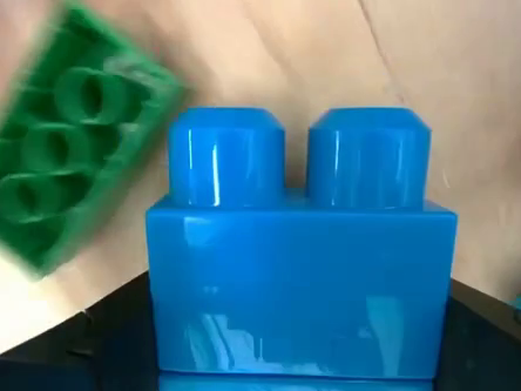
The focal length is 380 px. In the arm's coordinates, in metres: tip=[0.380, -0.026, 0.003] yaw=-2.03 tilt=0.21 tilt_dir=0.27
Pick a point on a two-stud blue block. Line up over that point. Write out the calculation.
Two-stud blue block: at (302, 270)
Spot straight below the gripper: (291, 281)
Offset right in the image ≈ 0.004 m
Offset up in the image ≈ 0.014 m
Image right, in the arm's axes = (cos(yaw), sin(yaw)) = (cos(-2.03), sin(-2.03)) = (-0.443, -0.896)
Image up, in the arm's axes = (-sin(yaw), cos(yaw)) = (0.896, -0.443)
Move = offset right × image right + offset up × image up = 0.004 × (-0.443, -0.896) + 0.014 × (0.896, -0.443) = (0.011, -0.010) m
Goal = tip + move = (0.380, -0.026) + (0.011, -0.010) = (0.391, -0.036) m
Length of the move = √(0.011² + (-0.010)²) = 0.015 m
Lined up to begin with (within 0.02 m)? 0.015 < 0.02, so yes
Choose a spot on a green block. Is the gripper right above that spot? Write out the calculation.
Green block: at (54, 193)
Spot straight below the gripper: (291, 281)
Offset right in the image ≈ -0.061 m
Offset up in the image ≈ 0.027 m
Image right, in the arm's axes = (cos(yaw), sin(yaw)) = (cos(-2.03), sin(-2.03)) = (-0.443, -0.896)
Image up, in the arm's axes = (-sin(yaw), cos(yaw)) = (0.896, -0.443)
Move = offset right × image right + offset up × image up = -0.061 × (-0.443, -0.896) + 0.027 × (0.896, -0.443) = (0.051, 0.043) m
Goal = tip + move = (0.380, -0.026) + (0.051, 0.043) = (0.431, 0.017) m
Length of the move = √(0.051² + 0.043²) = 0.067 m
Lined up (within 0.02 m)? 0.067 ≥ 0.02, so no
